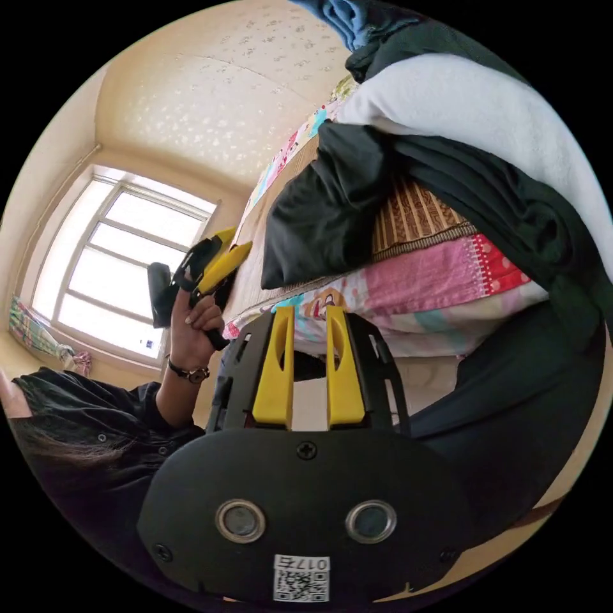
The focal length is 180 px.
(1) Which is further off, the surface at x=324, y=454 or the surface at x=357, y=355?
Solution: The surface at x=357, y=355 is the more distant one.
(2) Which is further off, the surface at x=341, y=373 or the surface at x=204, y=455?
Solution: The surface at x=341, y=373 is the more distant one.
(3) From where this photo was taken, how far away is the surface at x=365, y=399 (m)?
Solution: About 0.064 m.
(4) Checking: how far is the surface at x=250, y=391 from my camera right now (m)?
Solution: That's 0.067 m.
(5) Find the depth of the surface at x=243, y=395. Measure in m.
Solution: Estimated at 0.066 m.
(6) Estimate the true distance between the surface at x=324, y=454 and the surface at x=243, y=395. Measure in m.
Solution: 0.039 m
